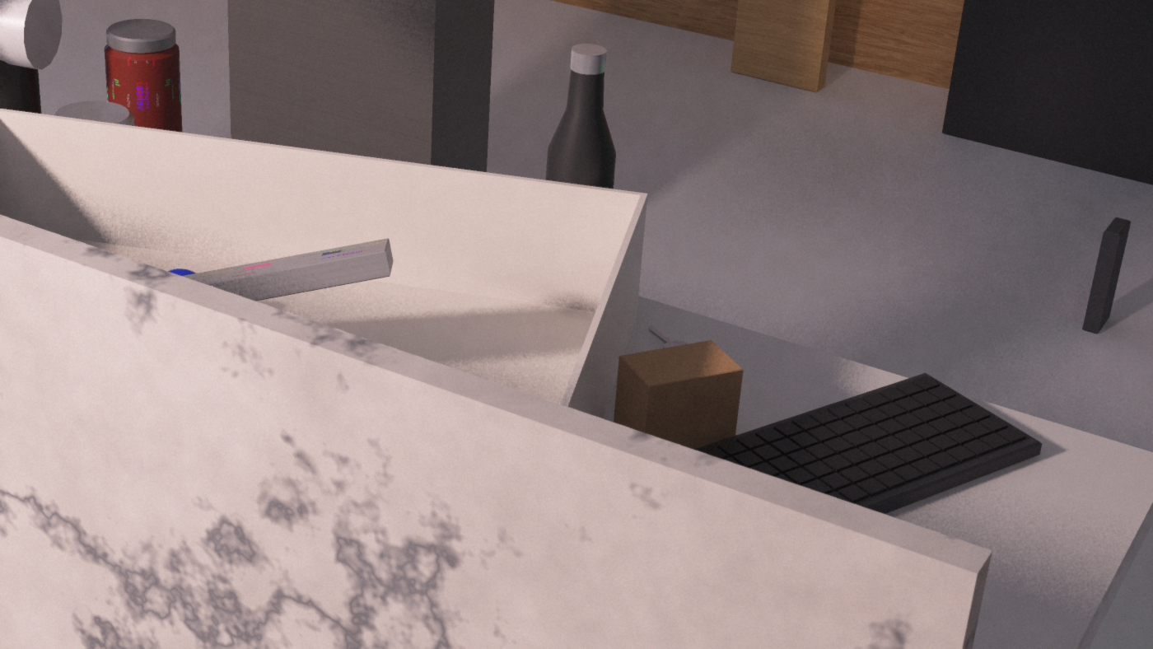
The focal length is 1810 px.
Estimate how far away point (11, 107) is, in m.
1.724
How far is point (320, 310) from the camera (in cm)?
157.4
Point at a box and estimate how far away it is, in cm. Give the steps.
Pixel: (679, 394)
Opposite edges: (617, 387), (740, 398)
Size in pixels = √((740 - 617)² + (398 - 387)²) = 123 px
Actual size ≈ 9.5 cm
Distance = focal length × actual size / size in pixels = 1810 × 9.5 / 123 = 139.8 cm
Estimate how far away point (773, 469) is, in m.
1.363
